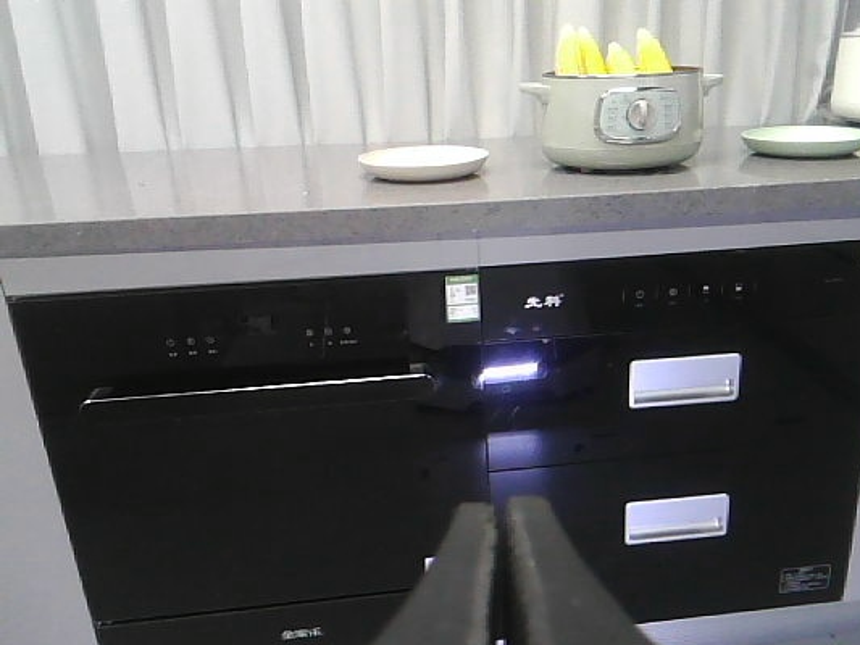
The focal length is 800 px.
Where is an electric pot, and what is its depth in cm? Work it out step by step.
Location: (607, 121)
Endpoints: (620, 76), (625, 167)
Size in pixels = sqrt((625 - 620)^2 + (167 - 76)^2) = 91 px
Physical size: about 12.3 cm
Distance from the camera = focal length * physical size / size in pixels = 800 * 12.3 / 91 = 108.1 cm
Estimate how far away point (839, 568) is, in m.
1.343
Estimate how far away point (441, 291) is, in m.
1.069
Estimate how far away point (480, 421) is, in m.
1.149
